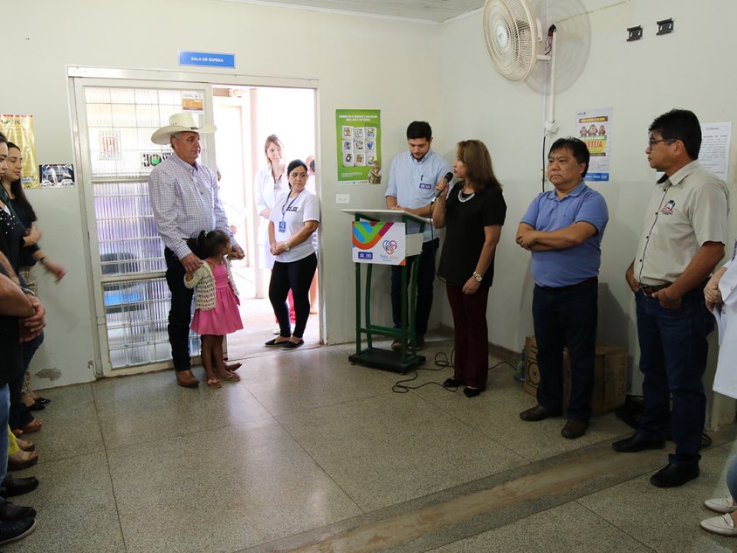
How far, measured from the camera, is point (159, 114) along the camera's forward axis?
4165 mm

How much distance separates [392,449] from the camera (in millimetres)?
3102

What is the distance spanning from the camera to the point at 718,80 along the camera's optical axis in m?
3.08

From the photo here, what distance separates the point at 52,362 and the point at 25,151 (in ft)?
4.70

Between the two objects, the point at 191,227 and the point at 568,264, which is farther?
the point at 191,227

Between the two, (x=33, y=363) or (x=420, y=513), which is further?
(x=33, y=363)

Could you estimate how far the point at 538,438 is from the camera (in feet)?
10.6

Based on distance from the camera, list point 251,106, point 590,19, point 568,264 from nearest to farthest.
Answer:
1. point 568,264
2. point 590,19
3. point 251,106

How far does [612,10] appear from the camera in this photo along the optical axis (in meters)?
3.60

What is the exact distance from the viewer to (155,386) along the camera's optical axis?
4033 millimetres

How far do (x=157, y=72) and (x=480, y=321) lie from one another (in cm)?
282

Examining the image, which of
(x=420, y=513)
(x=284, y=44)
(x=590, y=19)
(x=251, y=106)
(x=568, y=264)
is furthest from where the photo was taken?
(x=251, y=106)

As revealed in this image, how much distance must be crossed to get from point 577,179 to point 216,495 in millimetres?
2429

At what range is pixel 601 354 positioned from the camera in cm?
344

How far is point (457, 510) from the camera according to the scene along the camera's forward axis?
2.54m

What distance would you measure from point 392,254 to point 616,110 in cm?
171

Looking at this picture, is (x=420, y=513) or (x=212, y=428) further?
(x=212, y=428)

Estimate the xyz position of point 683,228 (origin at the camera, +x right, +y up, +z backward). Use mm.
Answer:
(1449, 221, -2696)

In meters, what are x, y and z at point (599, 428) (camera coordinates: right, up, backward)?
(1.33, -0.87, -3.36)

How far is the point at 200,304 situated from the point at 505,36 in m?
2.66

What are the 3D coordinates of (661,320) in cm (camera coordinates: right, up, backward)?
(139, -21, -278)

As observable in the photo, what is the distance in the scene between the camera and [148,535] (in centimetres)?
235

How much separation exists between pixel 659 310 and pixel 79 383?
372 cm
